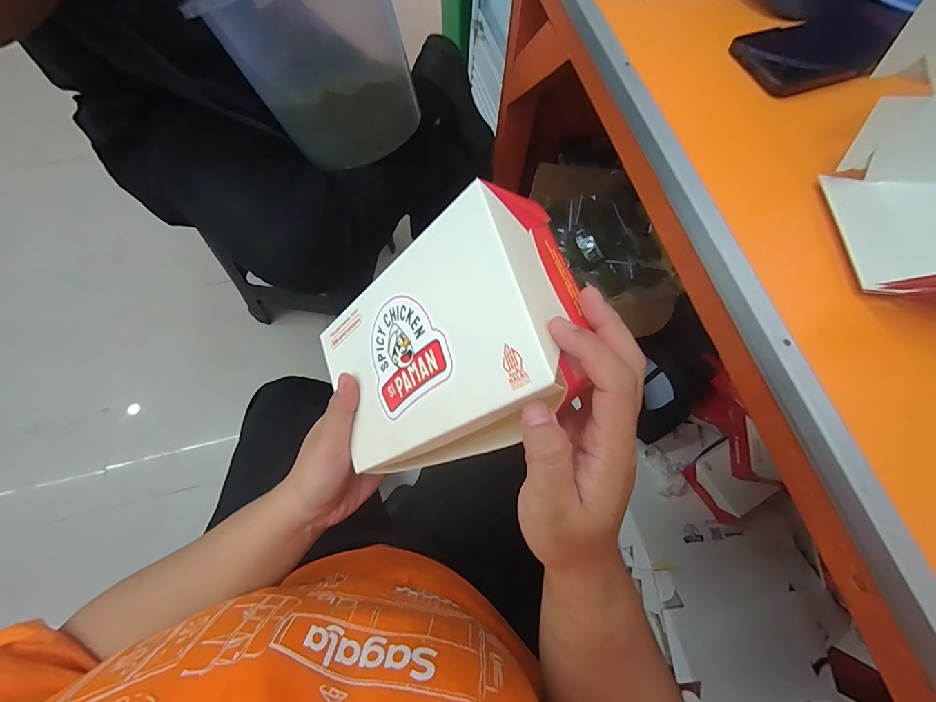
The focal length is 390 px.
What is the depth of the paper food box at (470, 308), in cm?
24.9
